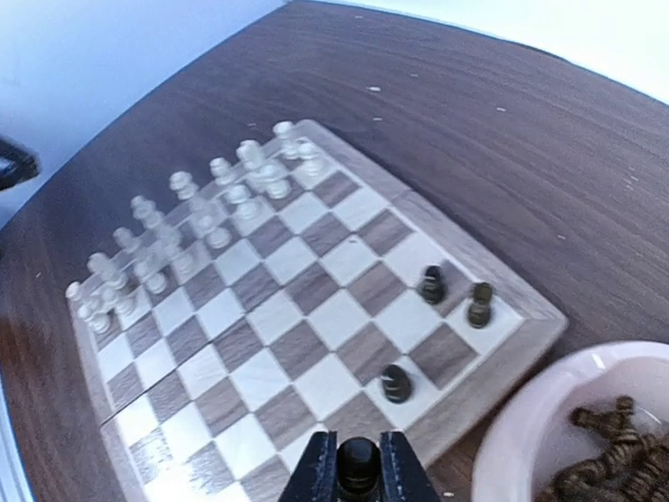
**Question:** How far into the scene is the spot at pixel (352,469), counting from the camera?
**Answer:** About 8.3 cm from the camera.

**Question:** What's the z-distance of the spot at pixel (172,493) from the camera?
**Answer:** 20.0 cm from the camera.

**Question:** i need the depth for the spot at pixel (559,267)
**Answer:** Roughly 24.5 cm.

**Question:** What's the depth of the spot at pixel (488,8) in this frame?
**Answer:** Close to 42.3 cm.

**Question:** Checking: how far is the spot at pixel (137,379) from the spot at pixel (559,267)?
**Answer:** 30.7 cm

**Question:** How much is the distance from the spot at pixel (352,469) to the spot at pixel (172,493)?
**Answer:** About 18.5 cm apart.

